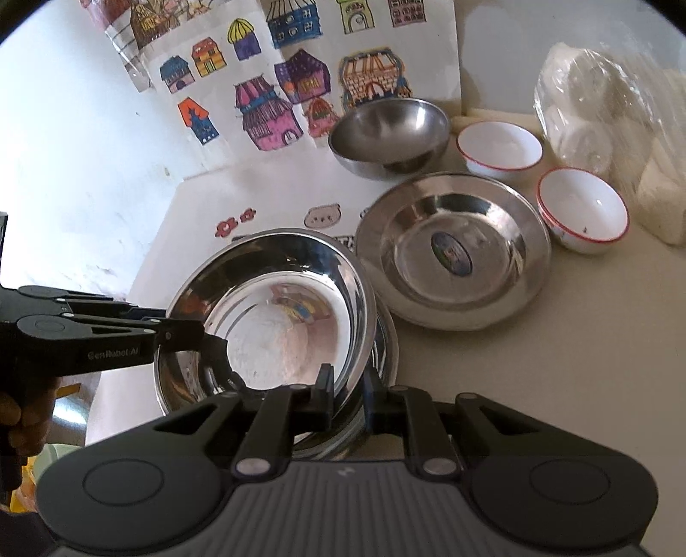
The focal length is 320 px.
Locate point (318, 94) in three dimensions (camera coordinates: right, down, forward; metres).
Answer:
(-0.033, -0.238, 0.326)

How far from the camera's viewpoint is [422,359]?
21.2 centimetres

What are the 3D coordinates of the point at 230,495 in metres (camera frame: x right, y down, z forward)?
(-0.020, 0.035, 0.044)

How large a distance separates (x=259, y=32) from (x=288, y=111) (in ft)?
0.385

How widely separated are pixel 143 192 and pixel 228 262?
1.510ft

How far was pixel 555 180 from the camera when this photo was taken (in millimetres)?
223

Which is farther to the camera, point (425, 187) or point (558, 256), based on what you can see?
point (425, 187)

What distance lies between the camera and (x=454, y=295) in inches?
9.07

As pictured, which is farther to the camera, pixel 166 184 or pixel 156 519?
pixel 166 184

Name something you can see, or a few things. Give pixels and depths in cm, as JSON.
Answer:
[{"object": "bowl", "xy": [390, 133], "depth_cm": 31.1}, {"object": "plate", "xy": [454, 253], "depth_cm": 24.9}]

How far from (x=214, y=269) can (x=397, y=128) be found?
0.241 m

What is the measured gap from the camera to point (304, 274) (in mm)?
198

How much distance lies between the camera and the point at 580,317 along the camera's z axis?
0.188 meters

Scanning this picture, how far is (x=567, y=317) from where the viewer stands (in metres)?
0.192

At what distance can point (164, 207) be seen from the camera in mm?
530

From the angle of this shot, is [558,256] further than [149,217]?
No

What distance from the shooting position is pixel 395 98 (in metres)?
0.307

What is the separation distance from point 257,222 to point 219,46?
9.06 inches
